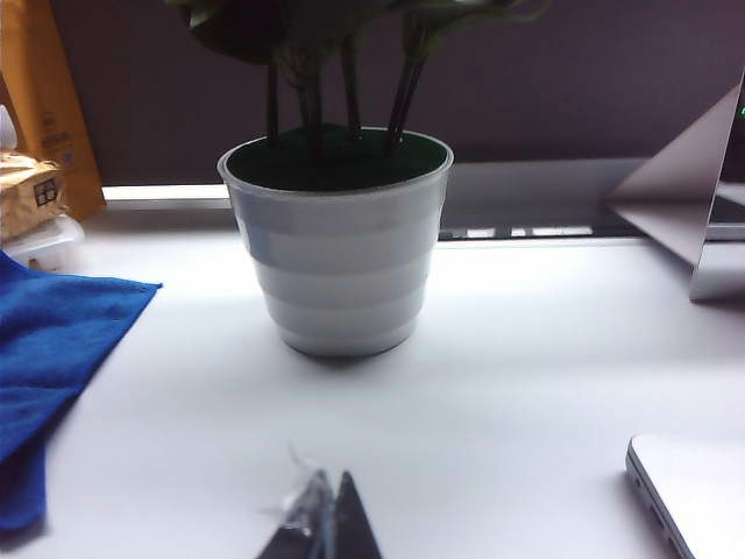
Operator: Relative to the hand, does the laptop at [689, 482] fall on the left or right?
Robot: Right.
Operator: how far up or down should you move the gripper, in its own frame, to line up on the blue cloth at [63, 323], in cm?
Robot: Down by 15.9 centimetres.
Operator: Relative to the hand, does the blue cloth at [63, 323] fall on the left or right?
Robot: Left.
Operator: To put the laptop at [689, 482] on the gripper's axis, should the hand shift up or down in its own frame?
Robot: Down.
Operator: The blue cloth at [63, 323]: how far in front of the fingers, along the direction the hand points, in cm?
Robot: 29.3 centimetres.
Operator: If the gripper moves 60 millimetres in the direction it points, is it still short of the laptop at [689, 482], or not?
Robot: Yes.
